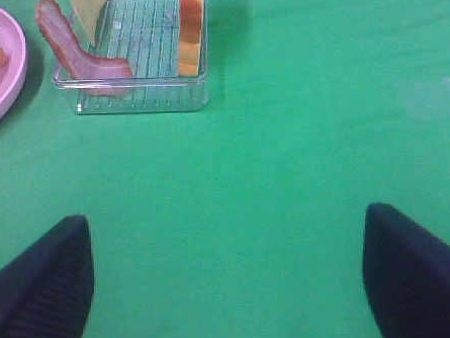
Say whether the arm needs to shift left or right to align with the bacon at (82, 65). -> left
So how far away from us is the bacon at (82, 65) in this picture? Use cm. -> about 48.2 centimetres
